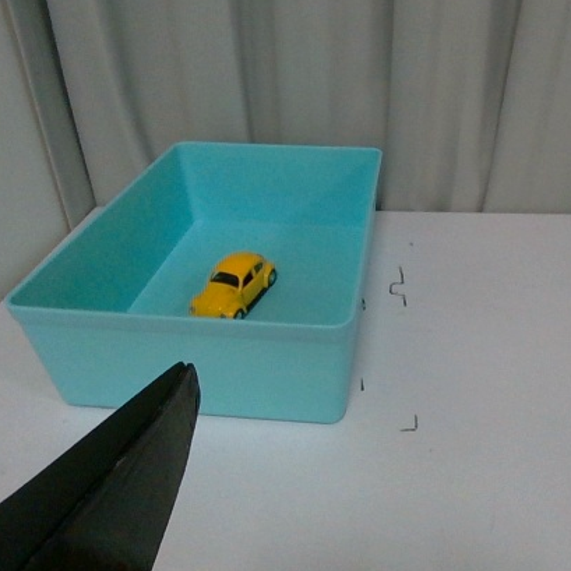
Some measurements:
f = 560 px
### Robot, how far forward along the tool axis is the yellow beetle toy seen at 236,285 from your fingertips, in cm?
33.4 cm

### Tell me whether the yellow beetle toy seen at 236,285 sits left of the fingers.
Yes

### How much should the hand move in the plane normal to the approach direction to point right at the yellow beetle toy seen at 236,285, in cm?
Left: 12.1 cm; down: 20.4 cm

